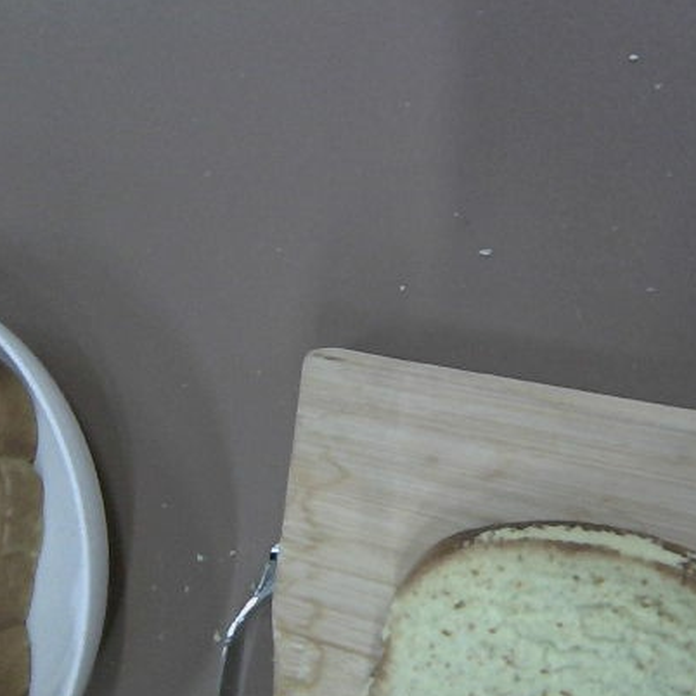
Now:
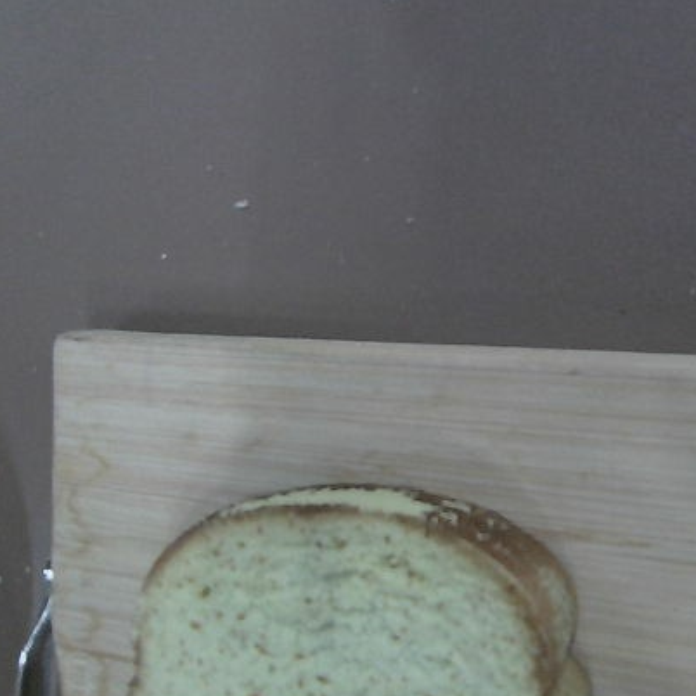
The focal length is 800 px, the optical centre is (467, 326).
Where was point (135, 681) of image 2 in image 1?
[380, 673]
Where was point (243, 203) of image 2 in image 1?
[487, 251]
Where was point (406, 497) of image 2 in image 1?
[655, 545]
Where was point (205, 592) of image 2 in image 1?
[459, 606]
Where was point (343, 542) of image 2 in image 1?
[600, 579]
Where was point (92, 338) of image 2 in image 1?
[343, 359]
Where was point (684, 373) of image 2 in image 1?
out of view
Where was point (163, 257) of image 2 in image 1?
[402, 288]
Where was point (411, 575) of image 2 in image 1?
[662, 615]
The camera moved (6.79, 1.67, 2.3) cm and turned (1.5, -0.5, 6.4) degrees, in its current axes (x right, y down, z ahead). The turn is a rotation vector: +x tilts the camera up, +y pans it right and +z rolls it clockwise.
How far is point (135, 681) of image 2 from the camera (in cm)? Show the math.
In image 1: (380, 673)
Lens distortion: small
Without the rotation = (380, 673) rotated by (-1.5, 0.5, -6.4) degrees = (427, 705)
Parallax in x = 427 - 135 = 292 px
Pixels from centre = 427 - 467 = -40 px
Depth = (focal length × move right - pixels from centre × move ahead) / parallax = (800 × 6.79 - (-40) × 2.3) / 292 = (5432 - (-92)) / 292 = 5524 / 292 = 18.9 cm
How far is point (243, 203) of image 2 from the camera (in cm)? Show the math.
In image 1: (487, 251)
Lens distortion: small
Without the rotation = (487, 251) rotated by (-1.5, 0.5, -6.4) degrees = (487, 270)
Parallax in x = 487 - 243 = 244 px
Pixels from centre = 487 - 467 = 20 px
Depth = (focal length × move right - pixels from centre × move ahead) / parallax = (800 × 6.79 - 20 × 2.3) / 244 = (5432 - 46) / 244 = 5386 / 244 = 22.1 cm
